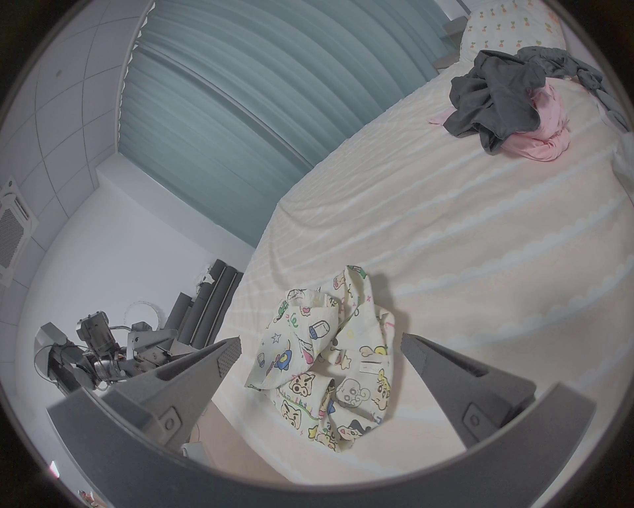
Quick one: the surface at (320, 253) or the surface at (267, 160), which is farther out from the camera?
the surface at (267, 160)
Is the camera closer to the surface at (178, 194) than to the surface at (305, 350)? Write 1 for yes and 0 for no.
0
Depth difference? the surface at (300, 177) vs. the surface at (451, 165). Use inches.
approx. 52.7 in
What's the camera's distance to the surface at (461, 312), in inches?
approx. 6.0 in
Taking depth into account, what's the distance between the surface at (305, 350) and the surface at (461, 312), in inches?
approx. 8.3 in
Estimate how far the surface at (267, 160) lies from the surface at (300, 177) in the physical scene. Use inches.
approx. 14.3 in
